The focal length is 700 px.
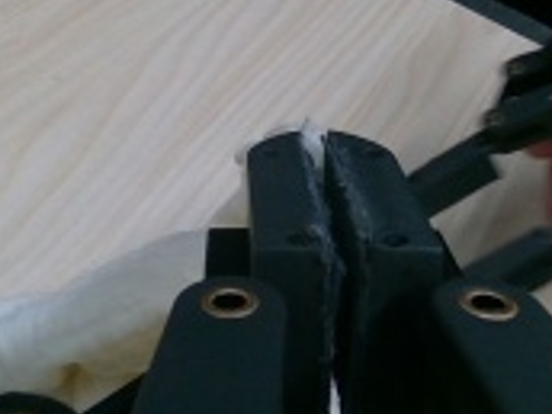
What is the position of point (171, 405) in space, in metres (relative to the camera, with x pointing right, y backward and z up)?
(-0.009, -0.058, -0.016)

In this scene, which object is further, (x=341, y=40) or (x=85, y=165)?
(x=341, y=40)

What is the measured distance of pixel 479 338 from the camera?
0.222 feet

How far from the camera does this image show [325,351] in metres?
0.083

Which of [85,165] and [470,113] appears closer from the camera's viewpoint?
[85,165]

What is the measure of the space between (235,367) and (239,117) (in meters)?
0.266

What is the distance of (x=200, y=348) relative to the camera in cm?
6.5

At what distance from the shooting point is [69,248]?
10.36 inches

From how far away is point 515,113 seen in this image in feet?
0.815

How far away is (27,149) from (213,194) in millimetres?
80

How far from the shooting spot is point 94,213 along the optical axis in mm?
275

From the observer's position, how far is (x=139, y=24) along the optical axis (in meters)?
0.349

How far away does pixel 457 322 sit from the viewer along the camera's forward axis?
0.231 feet

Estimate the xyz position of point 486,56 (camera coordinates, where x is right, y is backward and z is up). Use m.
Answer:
(0.118, -0.389, 0.085)

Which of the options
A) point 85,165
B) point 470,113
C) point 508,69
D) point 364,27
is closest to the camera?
point 508,69

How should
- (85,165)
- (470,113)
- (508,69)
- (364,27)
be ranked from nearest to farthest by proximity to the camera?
(508,69) < (85,165) < (470,113) < (364,27)

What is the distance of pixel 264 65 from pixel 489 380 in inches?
11.81

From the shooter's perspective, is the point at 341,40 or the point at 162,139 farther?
the point at 341,40

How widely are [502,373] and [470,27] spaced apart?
373 mm

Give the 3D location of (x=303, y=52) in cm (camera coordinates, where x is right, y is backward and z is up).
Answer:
(1.4, -36.0, 8.1)

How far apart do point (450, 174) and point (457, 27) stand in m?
0.179

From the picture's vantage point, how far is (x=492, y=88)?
1.224 ft

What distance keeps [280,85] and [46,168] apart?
0.122 metres
